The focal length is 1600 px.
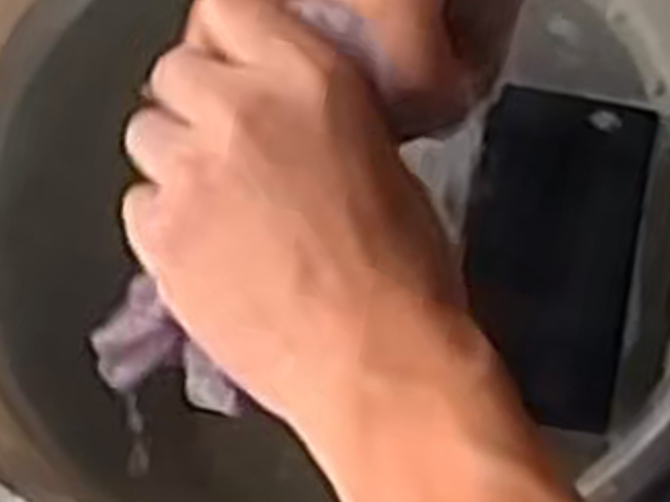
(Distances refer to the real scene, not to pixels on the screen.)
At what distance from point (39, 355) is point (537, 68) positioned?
23.0 centimetres

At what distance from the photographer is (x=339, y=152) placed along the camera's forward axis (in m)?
0.438

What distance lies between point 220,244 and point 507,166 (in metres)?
0.217

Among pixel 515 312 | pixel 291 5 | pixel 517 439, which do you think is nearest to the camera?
pixel 517 439

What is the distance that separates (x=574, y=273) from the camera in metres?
0.625

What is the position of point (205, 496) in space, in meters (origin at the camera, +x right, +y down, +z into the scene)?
(-0.048, 0.092, 0.608)

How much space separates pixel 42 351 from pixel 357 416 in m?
0.260

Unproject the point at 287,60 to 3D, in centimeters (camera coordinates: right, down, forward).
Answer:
(-1.3, -5.3, 44.6)

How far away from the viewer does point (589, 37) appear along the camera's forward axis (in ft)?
2.121

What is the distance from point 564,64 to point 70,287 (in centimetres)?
21.8

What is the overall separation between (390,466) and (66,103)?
0.999ft

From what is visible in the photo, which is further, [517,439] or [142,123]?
[142,123]

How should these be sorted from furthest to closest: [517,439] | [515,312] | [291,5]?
1. [515,312]
2. [291,5]
3. [517,439]

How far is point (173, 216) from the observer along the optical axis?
44.2cm

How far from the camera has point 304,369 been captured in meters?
0.423

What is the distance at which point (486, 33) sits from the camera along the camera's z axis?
48.6 centimetres

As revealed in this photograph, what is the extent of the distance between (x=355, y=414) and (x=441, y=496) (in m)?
0.035

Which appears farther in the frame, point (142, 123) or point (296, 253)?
point (142, 123)

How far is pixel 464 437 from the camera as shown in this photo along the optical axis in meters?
0.393

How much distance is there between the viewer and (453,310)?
428 mm

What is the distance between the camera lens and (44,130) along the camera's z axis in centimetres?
65.2

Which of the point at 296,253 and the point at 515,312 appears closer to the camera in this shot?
the point at 296,253

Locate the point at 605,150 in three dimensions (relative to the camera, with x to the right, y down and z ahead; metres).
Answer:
(0.107, -0.040, 0.629)
